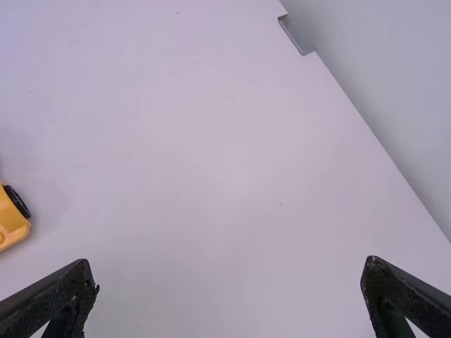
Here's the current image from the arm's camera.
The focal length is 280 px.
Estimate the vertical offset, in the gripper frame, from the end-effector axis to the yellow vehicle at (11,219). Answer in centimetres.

down: 3.0 centimetres

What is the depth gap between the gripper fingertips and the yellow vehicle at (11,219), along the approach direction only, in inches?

2.8 inches

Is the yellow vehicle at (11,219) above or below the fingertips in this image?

above

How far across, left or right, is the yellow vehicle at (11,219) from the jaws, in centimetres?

left: 13.7 centimetres

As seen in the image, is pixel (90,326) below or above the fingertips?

below

